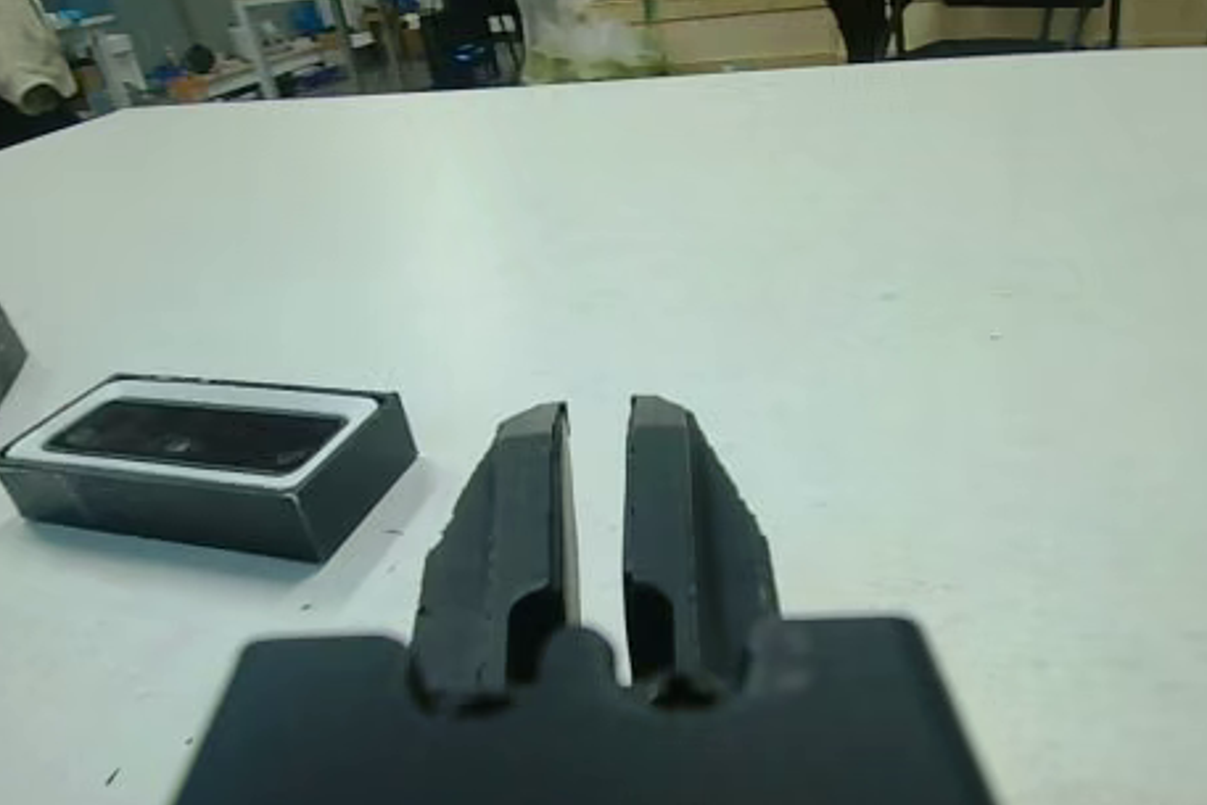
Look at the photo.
[INFO] the box at [165, 460] depth value: 21 cm.
[INFO] the box at [165, 460] real-world length: 11 cm.
